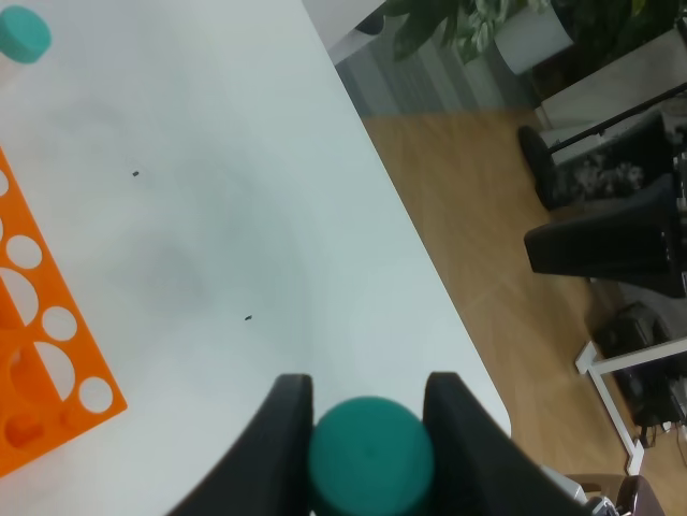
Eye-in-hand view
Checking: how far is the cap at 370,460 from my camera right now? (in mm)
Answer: 100 mm, roughly.
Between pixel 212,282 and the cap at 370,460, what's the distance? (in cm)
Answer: Roughly 37.2 cm in a straight line.
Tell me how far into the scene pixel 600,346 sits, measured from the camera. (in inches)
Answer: The depth is 131.3 in.
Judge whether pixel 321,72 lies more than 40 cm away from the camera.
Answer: Yes.
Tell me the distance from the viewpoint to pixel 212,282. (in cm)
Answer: The camera is 45.9 cm from pixel 212,282.
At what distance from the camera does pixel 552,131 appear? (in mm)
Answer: Roughly 3967 mm from the viewpoint.
